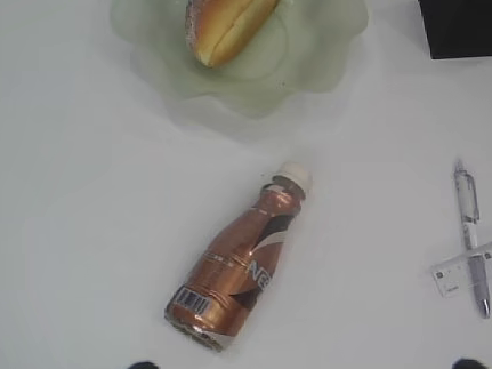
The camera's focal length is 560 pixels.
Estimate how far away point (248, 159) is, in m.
0.507
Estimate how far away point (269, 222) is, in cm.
44.3
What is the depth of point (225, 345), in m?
0.422
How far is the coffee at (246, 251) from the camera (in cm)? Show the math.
Physical size ≈ 16.2 cm
Edge pixels: (190, 336), (301, 170)
Apparent size = sqrt((301 - 190)^2 + (336 - 170)^2) = 200 px
Depth = focal length * physical size / apparent size = 560 * 16.2 / 200 = 45.4 cm
